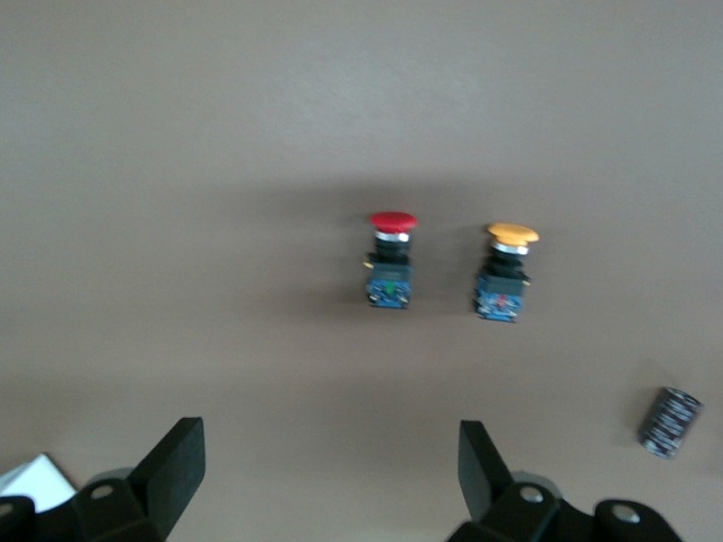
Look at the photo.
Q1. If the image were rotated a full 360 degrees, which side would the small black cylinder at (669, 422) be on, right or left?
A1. Right.

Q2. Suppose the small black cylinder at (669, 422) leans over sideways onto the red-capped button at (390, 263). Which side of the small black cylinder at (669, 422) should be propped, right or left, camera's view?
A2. Left.

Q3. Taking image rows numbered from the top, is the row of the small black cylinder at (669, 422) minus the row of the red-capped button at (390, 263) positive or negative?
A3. Positive.

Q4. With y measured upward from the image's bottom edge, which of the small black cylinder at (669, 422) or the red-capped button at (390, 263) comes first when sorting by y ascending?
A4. The small black cylinder.

